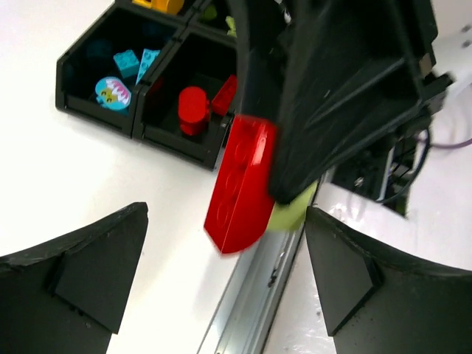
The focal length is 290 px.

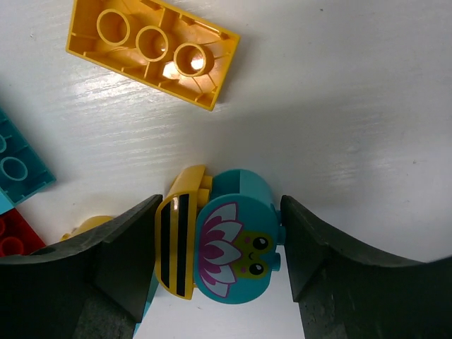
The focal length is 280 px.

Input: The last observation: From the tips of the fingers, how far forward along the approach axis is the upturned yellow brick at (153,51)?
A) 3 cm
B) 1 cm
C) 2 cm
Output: A
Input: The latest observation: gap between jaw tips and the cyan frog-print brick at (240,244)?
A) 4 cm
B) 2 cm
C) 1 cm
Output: A
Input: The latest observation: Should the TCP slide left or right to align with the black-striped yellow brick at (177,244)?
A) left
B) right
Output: A
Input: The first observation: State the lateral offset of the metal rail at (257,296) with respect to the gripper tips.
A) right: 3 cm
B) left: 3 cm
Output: A
